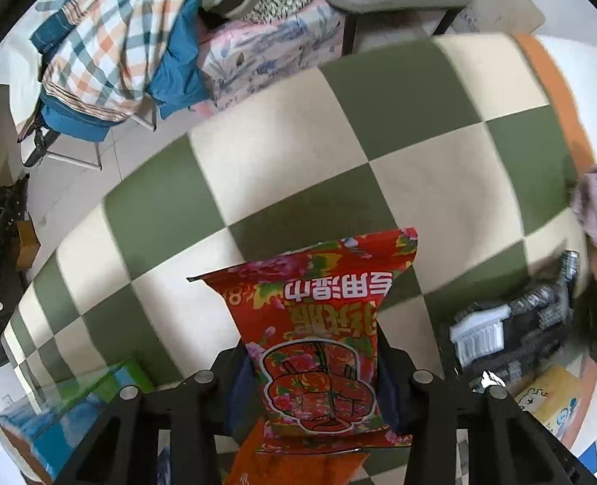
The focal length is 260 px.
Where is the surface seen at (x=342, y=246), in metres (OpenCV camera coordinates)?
(0.014, 0.001, 0.086)

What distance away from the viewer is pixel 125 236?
5.55 inches

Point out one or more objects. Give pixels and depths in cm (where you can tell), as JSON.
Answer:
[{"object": "black pack", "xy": [520, 326], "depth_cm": 10.7}, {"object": "green-and-cream checkered mat", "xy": [292, 146], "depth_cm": 12.6}, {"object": "floral-covered bed", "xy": [267, 52], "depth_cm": 53.7}, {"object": "blue-green box", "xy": [74, 412]}, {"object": "plaid cloth", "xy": [104, 43]}]

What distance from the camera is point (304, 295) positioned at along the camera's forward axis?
85mm

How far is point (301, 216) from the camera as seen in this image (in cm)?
13.0

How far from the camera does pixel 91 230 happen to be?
5.66 inches

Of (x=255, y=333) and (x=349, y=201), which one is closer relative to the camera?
(x=255, y=333)

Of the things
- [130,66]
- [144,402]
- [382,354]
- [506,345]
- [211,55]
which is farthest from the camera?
[211,55]

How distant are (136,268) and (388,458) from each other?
22.9cm

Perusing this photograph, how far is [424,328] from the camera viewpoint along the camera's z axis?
13.1cm

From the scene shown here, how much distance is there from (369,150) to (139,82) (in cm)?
59.7

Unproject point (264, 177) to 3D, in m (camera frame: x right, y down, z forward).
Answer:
(-0.017, -0.033, 0.129)

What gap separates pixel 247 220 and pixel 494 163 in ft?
0.472

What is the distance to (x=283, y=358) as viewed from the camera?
0.300 ft

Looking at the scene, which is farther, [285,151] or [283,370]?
[285,151]

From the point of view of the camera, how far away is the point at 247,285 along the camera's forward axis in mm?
92

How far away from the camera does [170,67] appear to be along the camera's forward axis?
17.33 inches
